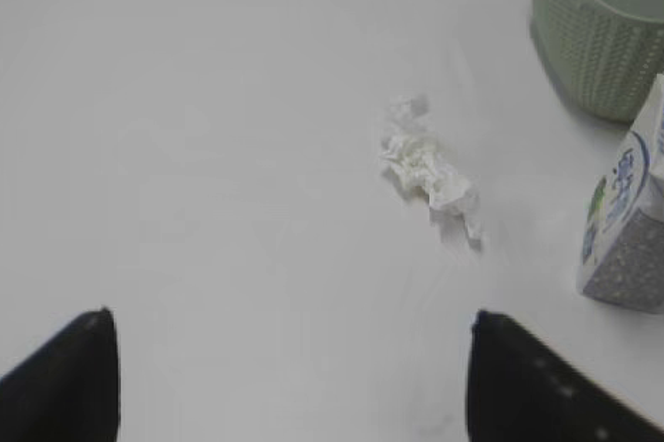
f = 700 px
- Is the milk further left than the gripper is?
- No
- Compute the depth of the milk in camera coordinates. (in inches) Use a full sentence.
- From where the picture was taken, the milk is about 11.9 in away.
